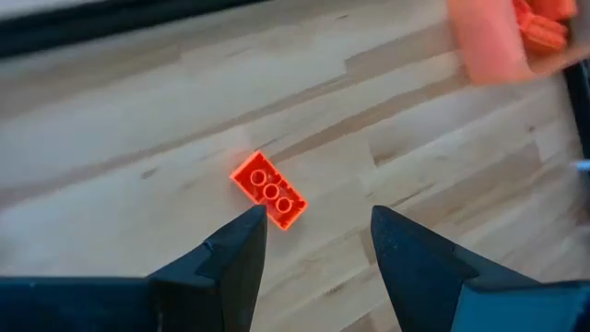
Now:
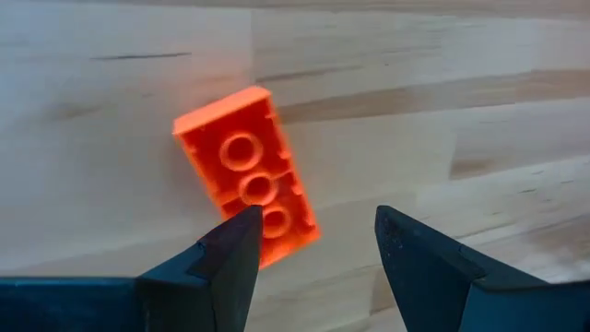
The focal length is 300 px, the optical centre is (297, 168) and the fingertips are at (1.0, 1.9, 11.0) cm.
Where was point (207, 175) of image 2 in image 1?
[250, 189]
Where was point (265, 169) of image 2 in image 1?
[271, 182]
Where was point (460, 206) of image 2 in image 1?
[392, 179]
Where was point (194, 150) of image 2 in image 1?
[240, 182]
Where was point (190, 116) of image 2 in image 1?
[236, 170]
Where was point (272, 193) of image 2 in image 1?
[278, 191]
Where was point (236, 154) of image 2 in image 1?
[257, 179]
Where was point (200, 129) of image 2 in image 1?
[240, 173]
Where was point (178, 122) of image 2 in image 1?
[231, 174]
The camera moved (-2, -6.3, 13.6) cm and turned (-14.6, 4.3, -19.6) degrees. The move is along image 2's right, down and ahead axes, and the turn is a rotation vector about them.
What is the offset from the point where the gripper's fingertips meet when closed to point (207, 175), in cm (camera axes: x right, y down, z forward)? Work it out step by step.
In image 1: (250, 189)
Lens distortion: small
With the camera's turn undone = (250, 189) rotated by (14.6, -4.3, 19.6) degrees = (234, 91)
Parallax in y = 91 − 175 = -84 px
Pixels from centre = 91 − 168 = -77 px
Depth = (focal length × move down − pixels from centre × move ahead) / parallax = (300 × (-6.3) − (-77) × 13.6) / (-84) = (-1890 − (-1047.2)) / (-84) = -842.8 / (-84) = 10.0 cm
Right of the camera = (x − centre x) × depth / focal length = (207 − 297) × 10.0 / 300 = -3.0 cm
Down from the camera = (y − centre y) × depth / focal length = (175 − 168) × 10.0 / 300 = 0.2 cm
Offset = (right, down, depth) − fingertips = (-3.0, 0.2, 10.0) − (1.0, 1.9, 11.0) = (-4.0, -1.7, -1.0) cm
Between the fingers? no
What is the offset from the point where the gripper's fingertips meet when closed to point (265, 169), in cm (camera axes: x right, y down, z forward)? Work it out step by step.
In image 1: (271, 182)
Lens distortion: small
With the camera's turn undone = (271, 182) rotated by (14.6, -4.3, 19.6) degrees = (258, 92)
Parallax in y = 92 − 169 = -77 px
Pixels from centre = 92 − 168 = -76 px
Depth = (focal length × move down − pixels from centre × move ahead) / parallax = (300 × (-6.3) − (-76) × 13.6) / (-77) = (-1890 − (-1033.6)) / (-77) = -856.4 / (-77) = 11.1 cm
Right of the camera = (x − centre x) × depth / focal length = (265 − 297) × 11.1 / 300 = -1.2 cm
Down from the camera = (y − centre y) × depth / focal length = (169 − 168) × 11.1 / 300 = 0.0 cm
Offset = (right, down, depth) − fingertips = (-1.2, 0.0, 11.1) − (1.0, 1.9, 11.0) = (-2.2, -1.9, 0.1) cm
Between the fingers? maybe
